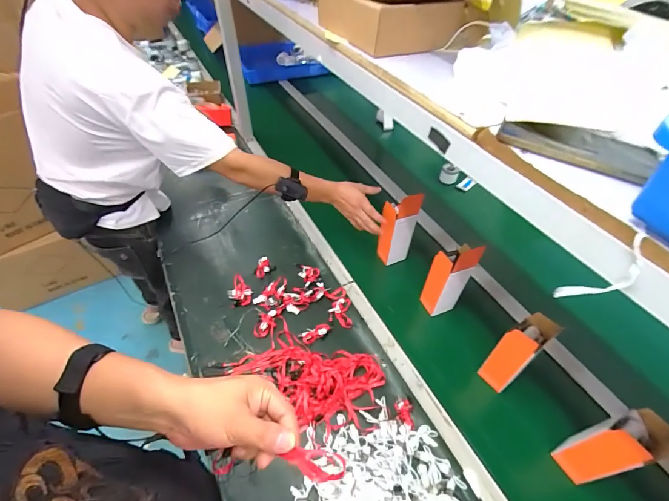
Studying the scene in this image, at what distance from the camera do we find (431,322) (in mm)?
988

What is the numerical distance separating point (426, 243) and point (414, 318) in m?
0.227

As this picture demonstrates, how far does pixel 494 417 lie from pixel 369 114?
132.6 centimetres

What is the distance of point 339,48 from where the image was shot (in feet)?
2.025

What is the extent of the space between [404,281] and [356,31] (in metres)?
0.667

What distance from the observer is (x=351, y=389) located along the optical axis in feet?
2.394

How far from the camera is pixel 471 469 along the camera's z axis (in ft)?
2.087

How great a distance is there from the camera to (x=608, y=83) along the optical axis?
460mm

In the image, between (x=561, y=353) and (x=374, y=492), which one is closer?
(x=374, y=492)

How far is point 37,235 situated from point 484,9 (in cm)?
180.3

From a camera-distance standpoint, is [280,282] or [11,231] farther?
[11,231]

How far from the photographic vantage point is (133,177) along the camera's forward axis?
0.859 meters

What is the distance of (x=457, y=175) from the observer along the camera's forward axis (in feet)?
4.006

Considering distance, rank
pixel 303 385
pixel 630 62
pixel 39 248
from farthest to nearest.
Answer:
pixel 39 248 → pixel 303 385 → pixel 630 62

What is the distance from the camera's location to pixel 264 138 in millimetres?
1870

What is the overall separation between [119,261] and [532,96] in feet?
3.729

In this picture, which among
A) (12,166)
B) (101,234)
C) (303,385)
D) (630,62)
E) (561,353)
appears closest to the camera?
(630,62)

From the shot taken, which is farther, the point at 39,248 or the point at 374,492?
the point at 39,248

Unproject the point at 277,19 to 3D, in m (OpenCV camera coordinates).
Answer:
(-0.139, -0.569, 0.840)

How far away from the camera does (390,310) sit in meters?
1.055

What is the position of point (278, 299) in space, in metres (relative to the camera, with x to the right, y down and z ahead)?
(-0.144, 0.126, 0.882)

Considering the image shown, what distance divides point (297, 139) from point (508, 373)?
1490 mm

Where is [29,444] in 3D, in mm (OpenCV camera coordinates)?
(-222, 141, 249)
